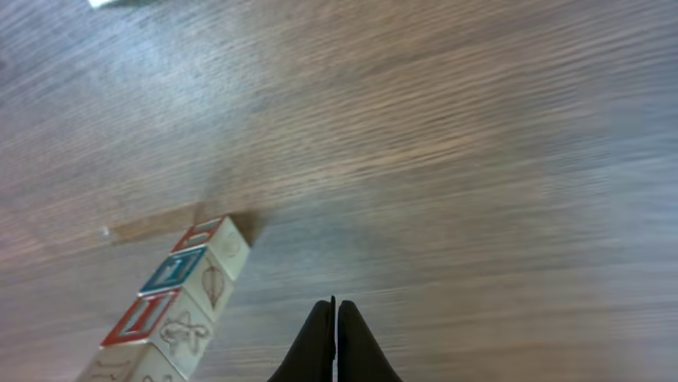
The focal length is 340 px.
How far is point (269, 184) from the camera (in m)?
0.200
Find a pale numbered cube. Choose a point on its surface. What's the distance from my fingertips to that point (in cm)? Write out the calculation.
Where the fingertips would meet: at (334, 316), depth ~ 9.5 cm
Pale numbered cube: at (192, 271), depth ~ 17.4 cm
Forward = object depth - fingertip depth = 17.4 - 9.5 = 7.9 cm
Right of the fingertips ~ -7.3 cm
Down from the fingertips ~ 0.6 cm
Total distance = sqrt(forward**2 + right**2 + down**2) = sqrt(7.9**2 + (-7.3)**2 + 0.6**2) = 10.8 cm
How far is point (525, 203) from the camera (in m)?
0.183
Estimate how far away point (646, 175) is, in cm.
16.6
